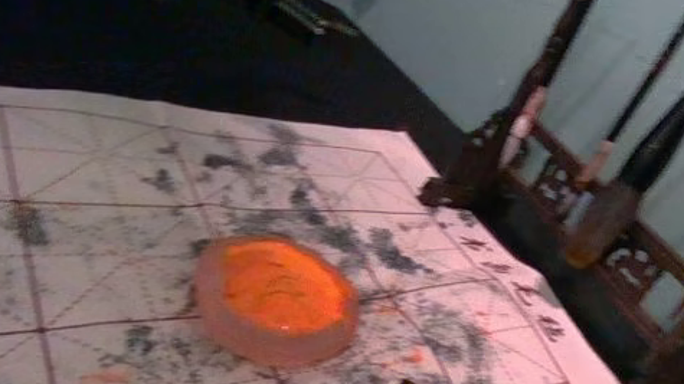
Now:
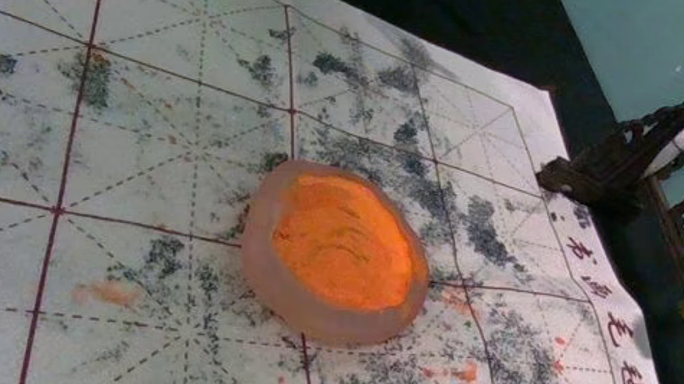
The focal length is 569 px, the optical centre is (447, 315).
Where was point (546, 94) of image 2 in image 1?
[403, 133]
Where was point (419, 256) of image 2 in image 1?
[344, 283]
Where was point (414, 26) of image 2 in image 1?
[274, 113]
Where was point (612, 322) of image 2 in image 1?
[519, 289]
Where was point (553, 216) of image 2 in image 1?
[443, 225]
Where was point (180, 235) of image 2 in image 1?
[146, 321]
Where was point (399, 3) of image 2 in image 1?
[255, 98]
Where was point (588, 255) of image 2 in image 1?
[481, 246]
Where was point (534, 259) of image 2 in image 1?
[439, 261]
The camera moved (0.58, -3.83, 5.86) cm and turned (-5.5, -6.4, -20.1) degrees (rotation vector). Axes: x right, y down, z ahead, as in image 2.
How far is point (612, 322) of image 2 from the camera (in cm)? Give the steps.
In image 1: (519, 289)
Lens distortion: small
Without the rotation = (519, 289) rotated by (5.5, 6.4, 20.1) degrees = (599, 272)
Parallax in y = 272 − 322 = -50 px
Pixels from centre = 272 − 315 = -43 px
Depth = (focal length × move down − pixels from centre × move ahead) / parallax = (569 × (-3.83) − (-43) × 5.86) / (-50) = (-2179.27 − (-251.98)) / (-50) = -1927.29 / (-50) = 38.5 cm
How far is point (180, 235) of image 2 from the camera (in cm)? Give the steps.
In image 1: (146, 321)
Lens distortion: small
Without the rotation = (146, 321) rotated by (5.5, 6.4, 20.1) degrees = (244, 179)
Parallax in x = 244 − 180 = 64 px
Pixels from centre = 244 − 447 = -203 px
Depth = (focal length × move right − pixels from centre × move ahead) / parallax = (569 × 0.58 − (-203) × 5.86) / 64 = (330.02 − (-1189.58)) / 64 = 1519.6 / 64 = 23.7 cm
